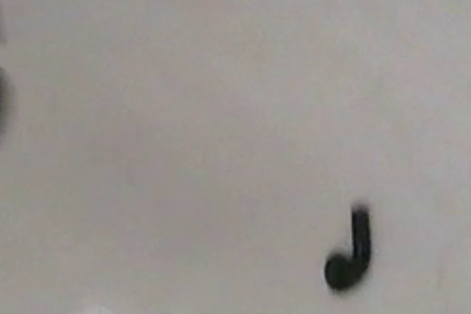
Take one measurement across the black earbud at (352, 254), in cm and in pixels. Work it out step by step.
True span ≈ 2.8 cm
Edge pixels: (335, 289), (370, 218)
Span in pixels = √((370 - 335)² + (289 - 218)²) = 79 px
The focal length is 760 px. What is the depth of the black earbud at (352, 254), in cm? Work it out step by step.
Distance from the camera = focal length · true span / span in pixels = 760 · 2.8 / 79 = 26.9 cm
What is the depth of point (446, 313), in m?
0.26
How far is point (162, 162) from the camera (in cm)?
31.3
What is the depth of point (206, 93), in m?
0.31
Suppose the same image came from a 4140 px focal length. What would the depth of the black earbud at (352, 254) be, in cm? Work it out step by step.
Distance from the camera = focal length · true span / span in pixels = 4140 · 2.8 / 79 = 146.7 cm
